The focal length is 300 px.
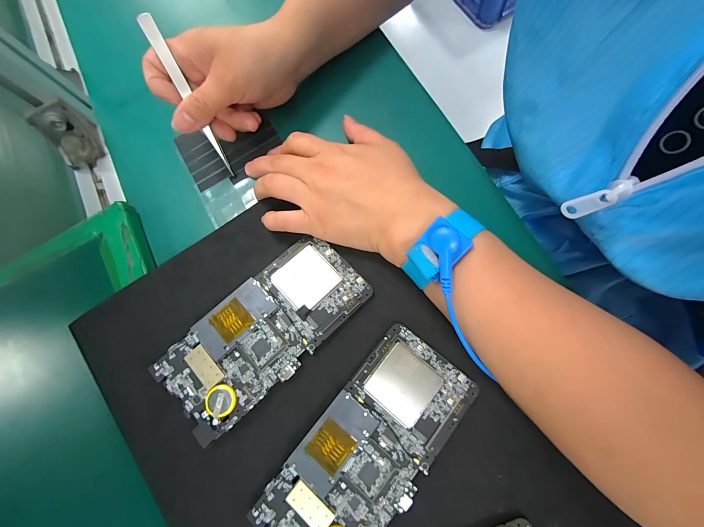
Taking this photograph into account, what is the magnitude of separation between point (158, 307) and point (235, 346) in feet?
0.233

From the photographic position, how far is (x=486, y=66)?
1134 millimetres

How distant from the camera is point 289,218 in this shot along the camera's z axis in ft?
0.767

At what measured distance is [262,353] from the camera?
221 mm

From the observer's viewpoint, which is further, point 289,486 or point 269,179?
point 269,179

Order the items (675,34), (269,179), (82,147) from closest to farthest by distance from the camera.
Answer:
(675,34) → (269,179) → (82,147)

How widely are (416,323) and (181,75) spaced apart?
0.270 m

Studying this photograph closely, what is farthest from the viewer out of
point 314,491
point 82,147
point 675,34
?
point 82,147

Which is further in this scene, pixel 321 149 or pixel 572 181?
pixel 321 149

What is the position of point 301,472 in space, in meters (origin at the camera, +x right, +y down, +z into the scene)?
(-0.032, 0.135, 0.196)

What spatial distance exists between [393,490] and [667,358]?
0.168 metres

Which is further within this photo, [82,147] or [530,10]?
[82,147]

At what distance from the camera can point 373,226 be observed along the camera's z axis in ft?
0.700

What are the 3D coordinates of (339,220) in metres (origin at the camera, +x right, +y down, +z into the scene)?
(-0.009, -0.032, 0.224)

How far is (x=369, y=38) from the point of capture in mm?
300

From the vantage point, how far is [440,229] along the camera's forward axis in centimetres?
18.2

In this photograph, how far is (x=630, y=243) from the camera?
159 millimetres

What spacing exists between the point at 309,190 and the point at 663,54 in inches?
8.09

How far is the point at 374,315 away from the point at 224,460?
0.143 m

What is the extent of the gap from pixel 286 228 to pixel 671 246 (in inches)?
8.85

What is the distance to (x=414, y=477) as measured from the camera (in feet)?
0.643

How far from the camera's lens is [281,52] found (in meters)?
0.242

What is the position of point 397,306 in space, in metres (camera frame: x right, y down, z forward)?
(0.034, 0.033, 0.232)
